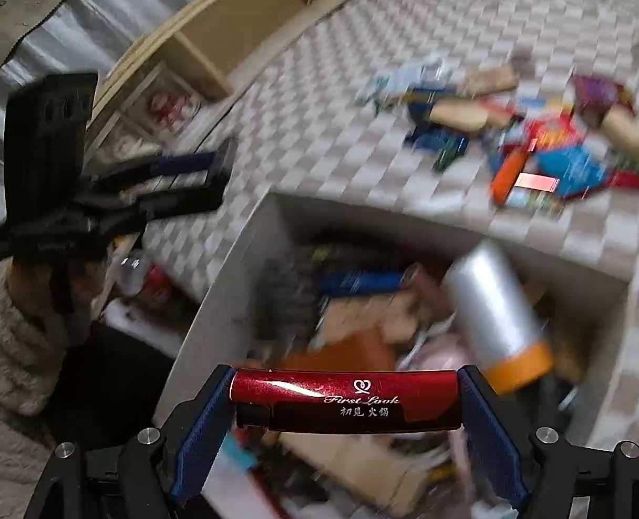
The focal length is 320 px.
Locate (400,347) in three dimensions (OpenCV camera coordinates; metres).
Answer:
(0.060, 0.065, 0.230)

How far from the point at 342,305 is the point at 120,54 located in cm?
106.6

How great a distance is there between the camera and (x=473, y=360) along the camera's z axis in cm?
17.8

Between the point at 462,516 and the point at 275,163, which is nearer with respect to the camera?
the point at 462,516

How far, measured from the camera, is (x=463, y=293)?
174 millimetres

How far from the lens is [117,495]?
5.6 cm

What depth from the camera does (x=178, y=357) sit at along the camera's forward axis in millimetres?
279

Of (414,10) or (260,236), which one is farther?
(414,10)

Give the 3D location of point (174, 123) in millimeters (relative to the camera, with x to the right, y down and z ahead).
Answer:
(-402, -375, 772)

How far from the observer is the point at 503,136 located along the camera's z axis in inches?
13.38

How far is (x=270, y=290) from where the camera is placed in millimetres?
301

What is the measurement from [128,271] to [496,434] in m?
0.771

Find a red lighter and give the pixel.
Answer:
[345, 398]

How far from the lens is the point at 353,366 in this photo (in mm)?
224

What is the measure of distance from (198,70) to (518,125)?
747 mm

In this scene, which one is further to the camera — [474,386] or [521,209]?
[521,209]

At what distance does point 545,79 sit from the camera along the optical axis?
0.347 m

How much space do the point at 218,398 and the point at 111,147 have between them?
0.831 m
